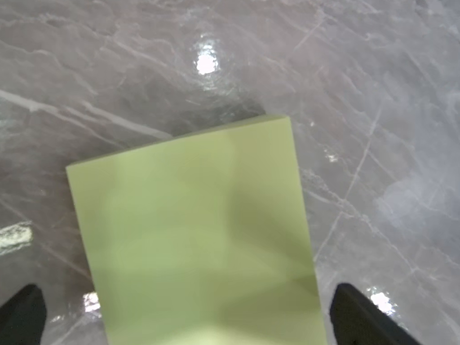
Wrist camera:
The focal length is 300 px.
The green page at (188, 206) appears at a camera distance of 10.1 cm.
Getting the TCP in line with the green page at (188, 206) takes 0.0 cm left and 2.1 cm up.
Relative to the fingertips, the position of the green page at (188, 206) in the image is higher.
